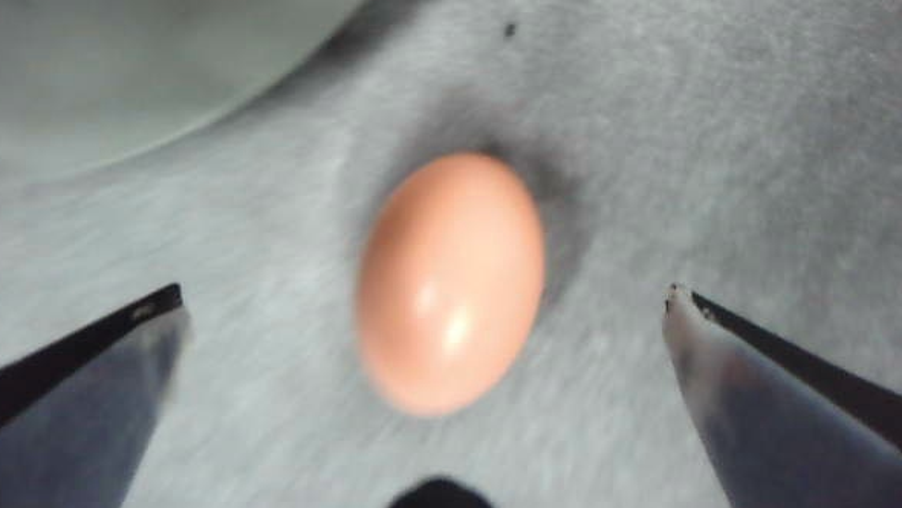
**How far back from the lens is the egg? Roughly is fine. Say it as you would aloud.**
fifteen centimetres

